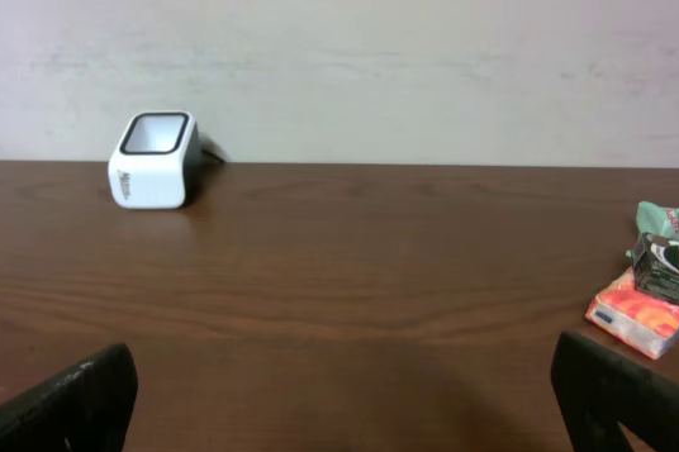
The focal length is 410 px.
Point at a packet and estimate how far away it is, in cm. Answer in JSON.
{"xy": [646, 322], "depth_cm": 29.8}
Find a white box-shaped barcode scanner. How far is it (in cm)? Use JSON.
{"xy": [156, 158], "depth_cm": 46.8}
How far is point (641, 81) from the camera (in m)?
0.536
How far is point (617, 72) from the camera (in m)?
0.531
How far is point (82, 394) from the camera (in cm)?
7.5
